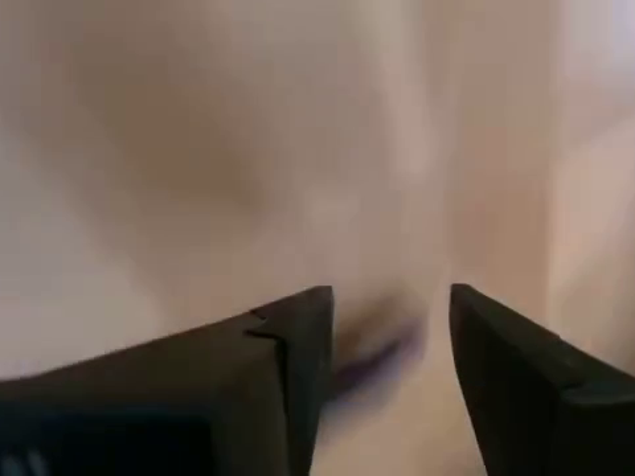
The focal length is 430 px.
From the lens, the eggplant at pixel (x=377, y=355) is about 15.9 cm away.
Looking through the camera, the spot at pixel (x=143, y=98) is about 8.9 cm away.
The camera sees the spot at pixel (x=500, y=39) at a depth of 10.7 cm.
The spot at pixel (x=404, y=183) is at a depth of 12.1 cm.
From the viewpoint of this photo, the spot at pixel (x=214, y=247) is 11.3 cm away.
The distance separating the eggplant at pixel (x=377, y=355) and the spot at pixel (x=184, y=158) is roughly 10.1 cm.
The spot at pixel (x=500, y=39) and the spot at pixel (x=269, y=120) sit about 6.3 cm from each other.
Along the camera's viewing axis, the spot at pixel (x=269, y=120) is 10.0 cm out.
